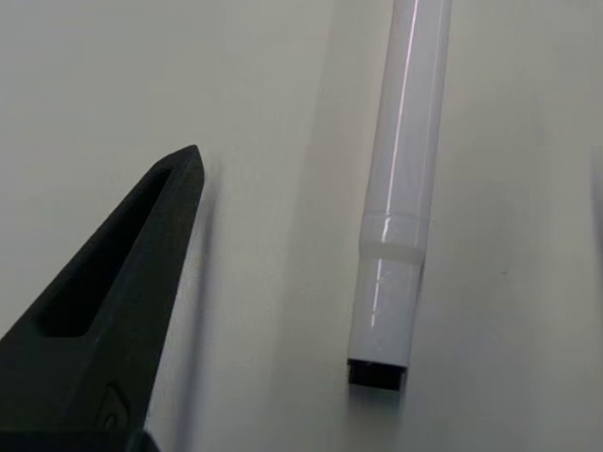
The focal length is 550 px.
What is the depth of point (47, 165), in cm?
14.3
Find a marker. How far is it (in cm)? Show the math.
Pixel: (405, 129)
Edges: (376, 127), (438, 134)
Apparent size = sqrt((438 - 376)^2 + (134 - 127)^2) = 62 px
True size: about 1.6 cm
Distance from the camera = focal length * true size / apparent size = 550 * 1.6 / 62 = 14.2 cm
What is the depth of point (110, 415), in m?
0.073
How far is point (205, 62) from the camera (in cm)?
15.5
